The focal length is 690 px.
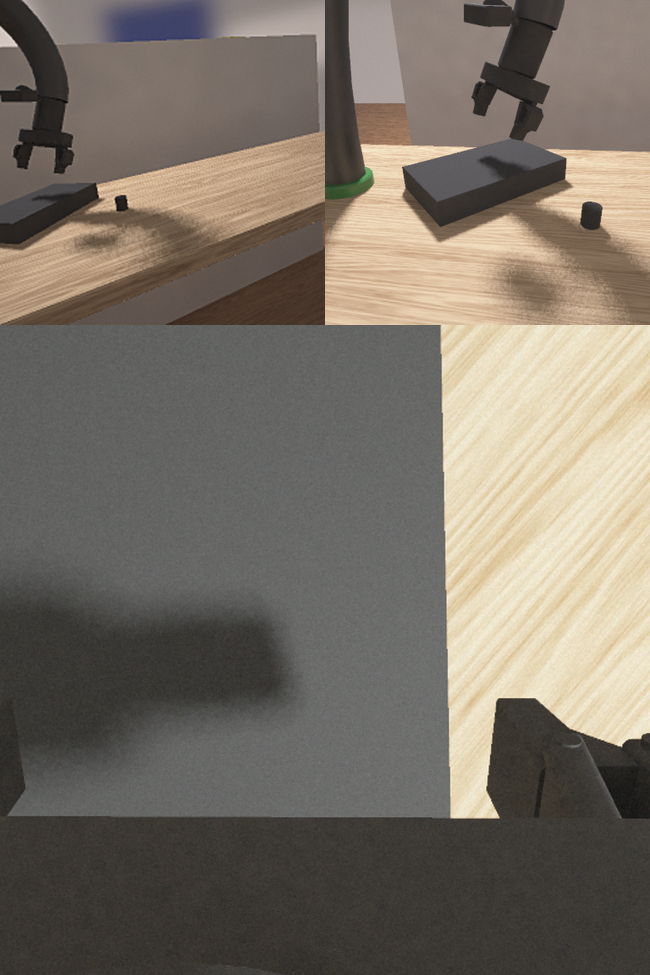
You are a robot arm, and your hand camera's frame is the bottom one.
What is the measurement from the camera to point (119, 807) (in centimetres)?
19.2

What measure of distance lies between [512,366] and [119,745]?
0.635ft

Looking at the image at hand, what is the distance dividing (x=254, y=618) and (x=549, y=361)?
6.07 inches

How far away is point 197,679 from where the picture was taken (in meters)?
0.197

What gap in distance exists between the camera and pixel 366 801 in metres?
0.205

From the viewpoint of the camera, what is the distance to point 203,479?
0.197 m

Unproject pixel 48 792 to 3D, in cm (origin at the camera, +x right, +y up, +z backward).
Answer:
(-7.7, -4.0, -18.9)

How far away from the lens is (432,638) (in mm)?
210

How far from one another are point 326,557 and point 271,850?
139 mm

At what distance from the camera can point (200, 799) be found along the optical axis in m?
0.196

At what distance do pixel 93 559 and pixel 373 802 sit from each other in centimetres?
10.8

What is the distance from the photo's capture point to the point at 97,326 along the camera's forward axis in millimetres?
192

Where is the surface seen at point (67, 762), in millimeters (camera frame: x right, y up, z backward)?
(-72, -32, -190)

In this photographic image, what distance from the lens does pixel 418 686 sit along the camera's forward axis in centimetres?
20.9

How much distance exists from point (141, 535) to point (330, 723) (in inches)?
3.03

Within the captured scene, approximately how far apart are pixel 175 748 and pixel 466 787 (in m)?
0.112

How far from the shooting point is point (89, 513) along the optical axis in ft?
0.628

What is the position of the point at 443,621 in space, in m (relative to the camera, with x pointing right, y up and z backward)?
(0.036, 0.009, -0.210)
